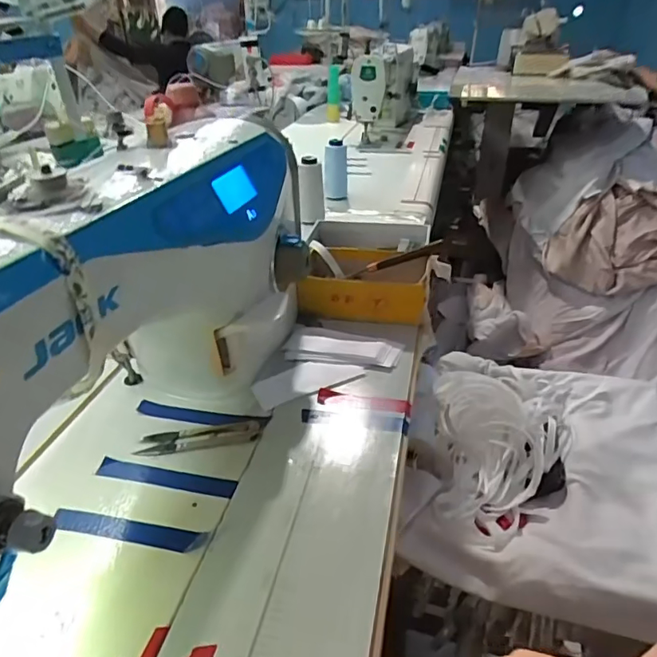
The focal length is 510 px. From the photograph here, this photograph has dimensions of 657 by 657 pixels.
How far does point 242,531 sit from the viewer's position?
0.362 metres

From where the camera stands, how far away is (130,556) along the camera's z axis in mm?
350

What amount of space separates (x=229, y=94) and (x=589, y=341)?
168.1 cm

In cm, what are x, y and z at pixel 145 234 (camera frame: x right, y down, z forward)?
(-11.0, -5.7, 30.8)

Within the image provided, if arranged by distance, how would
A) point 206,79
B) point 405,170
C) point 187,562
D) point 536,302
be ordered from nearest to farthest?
1. point 187,562
2. point 405,170
3. point 536,302
4. point 206,79

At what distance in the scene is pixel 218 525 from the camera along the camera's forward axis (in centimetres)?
36.7

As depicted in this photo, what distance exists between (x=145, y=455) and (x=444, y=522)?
1.242 ft

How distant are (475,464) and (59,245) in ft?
2.000

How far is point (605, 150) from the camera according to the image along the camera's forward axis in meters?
1.516

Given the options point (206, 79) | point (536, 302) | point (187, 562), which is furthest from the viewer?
point (206, 79)

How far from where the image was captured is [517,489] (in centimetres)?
67.6

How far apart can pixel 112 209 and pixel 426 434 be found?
1.894 ft

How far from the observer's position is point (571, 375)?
0.804 meters

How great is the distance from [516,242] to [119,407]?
4.812 ft

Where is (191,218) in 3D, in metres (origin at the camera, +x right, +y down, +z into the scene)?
(-0.093, -0.074, 0.348)

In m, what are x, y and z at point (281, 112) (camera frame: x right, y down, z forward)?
(-0.178, -0.810, 1.927)

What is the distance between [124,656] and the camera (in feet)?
0.969

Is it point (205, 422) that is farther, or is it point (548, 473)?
point (548, 473)

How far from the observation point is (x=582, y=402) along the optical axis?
2.509 feet

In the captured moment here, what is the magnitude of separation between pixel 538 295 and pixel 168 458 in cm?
139.5

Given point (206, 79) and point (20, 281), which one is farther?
point (206, 79)

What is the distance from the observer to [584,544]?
23.07 inches

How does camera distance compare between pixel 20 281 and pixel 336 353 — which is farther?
pixel 336 353
